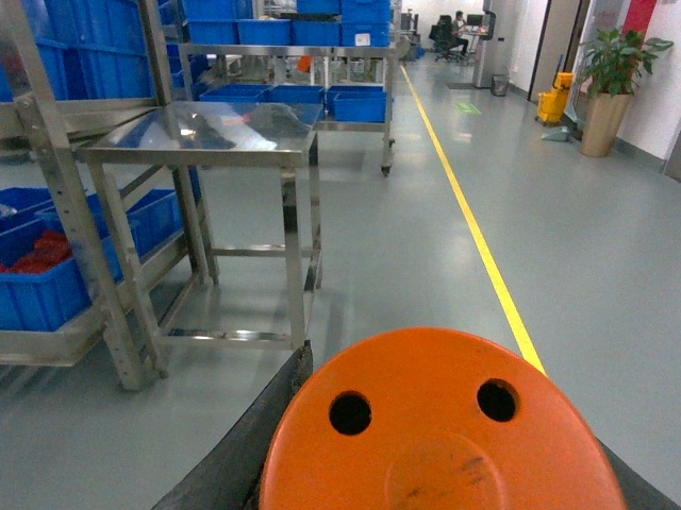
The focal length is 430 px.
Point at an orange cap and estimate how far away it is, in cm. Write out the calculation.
Pixel: (442, 430)
Opposite edges: (282, 418), (583, 418)
Size in the image = 583 - 282 = 301 px
Actual size ≈ 5.3 cm
Distance from the camera = focal length · actual size / size in the image = 430 · 5.3 / 301 = 7.6 cm
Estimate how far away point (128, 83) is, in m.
1.410
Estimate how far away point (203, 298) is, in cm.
187.1
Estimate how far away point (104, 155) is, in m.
1.025
